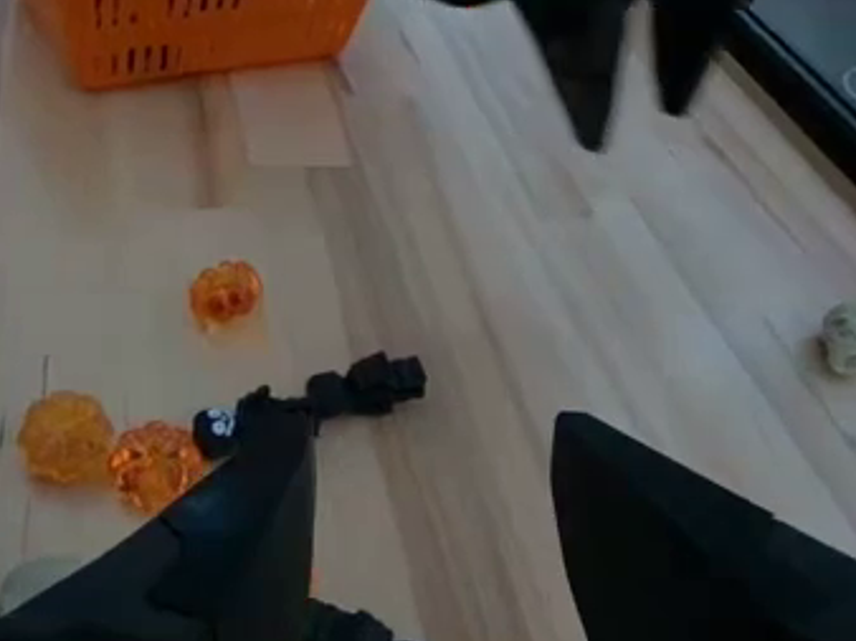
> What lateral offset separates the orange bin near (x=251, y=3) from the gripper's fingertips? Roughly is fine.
53 millimeters to the left.
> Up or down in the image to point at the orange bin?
Up.
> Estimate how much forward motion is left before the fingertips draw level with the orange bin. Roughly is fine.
262 millimeters.
